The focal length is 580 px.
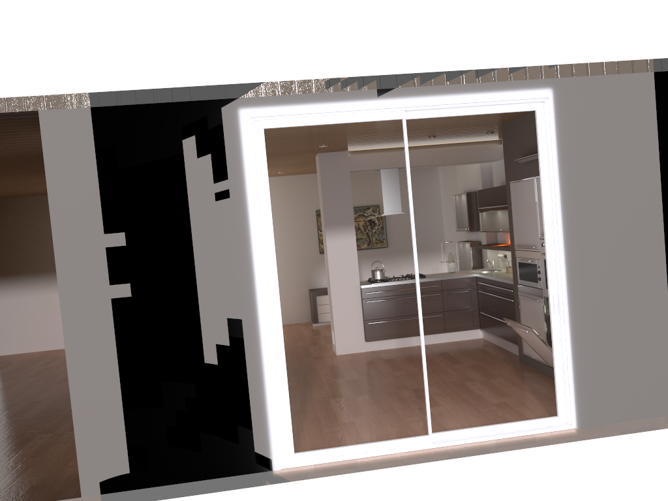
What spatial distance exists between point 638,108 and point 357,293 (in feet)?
13.8

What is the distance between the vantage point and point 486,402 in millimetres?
5289

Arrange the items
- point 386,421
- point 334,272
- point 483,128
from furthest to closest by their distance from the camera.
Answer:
point 334,272
point 483,128
point 386,421

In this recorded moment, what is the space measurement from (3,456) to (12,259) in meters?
5.87

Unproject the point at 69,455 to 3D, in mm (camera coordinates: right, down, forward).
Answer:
(-2247, 1737, 4914)

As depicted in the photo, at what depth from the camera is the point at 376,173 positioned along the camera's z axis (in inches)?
422

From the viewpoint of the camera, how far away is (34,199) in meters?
10.00

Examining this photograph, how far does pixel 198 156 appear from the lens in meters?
4.08

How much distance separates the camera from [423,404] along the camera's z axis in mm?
5395

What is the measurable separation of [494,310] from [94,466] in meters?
5.00

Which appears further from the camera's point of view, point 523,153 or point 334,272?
point 334,272

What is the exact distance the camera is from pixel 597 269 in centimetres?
447

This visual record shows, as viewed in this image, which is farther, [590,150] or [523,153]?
[523,153]

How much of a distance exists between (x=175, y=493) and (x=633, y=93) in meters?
4.55

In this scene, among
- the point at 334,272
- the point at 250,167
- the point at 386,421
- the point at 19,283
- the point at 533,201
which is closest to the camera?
the point at 250,167

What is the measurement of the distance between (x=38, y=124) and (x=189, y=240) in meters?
1.54

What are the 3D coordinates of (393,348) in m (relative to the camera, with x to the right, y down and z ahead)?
(0.80, 1.33, 7.84)

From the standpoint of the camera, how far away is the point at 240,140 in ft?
13.5

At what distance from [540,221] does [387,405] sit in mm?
2386

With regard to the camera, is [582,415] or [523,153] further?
[523,153]

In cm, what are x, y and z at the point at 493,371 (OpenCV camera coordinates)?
(174, 132, 629)

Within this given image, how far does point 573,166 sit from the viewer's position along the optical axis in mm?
4419

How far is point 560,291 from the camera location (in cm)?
446
